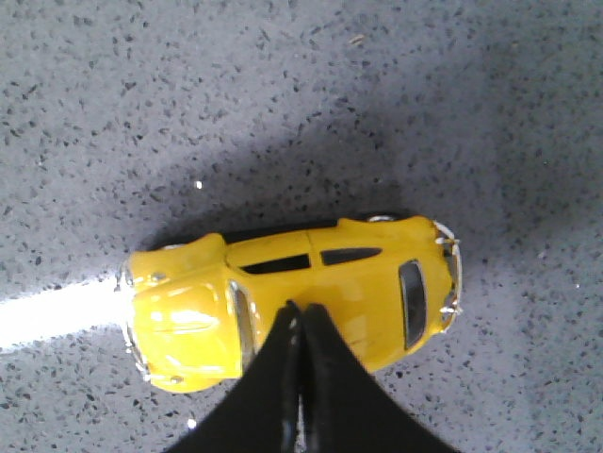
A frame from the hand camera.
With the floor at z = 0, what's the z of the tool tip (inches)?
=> 2 inches.
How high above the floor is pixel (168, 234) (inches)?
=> 0 inches.
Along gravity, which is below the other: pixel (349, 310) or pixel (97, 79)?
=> Pixel (97, 79).
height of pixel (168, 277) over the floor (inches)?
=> 1 inch.
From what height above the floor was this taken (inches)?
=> 6 inches.
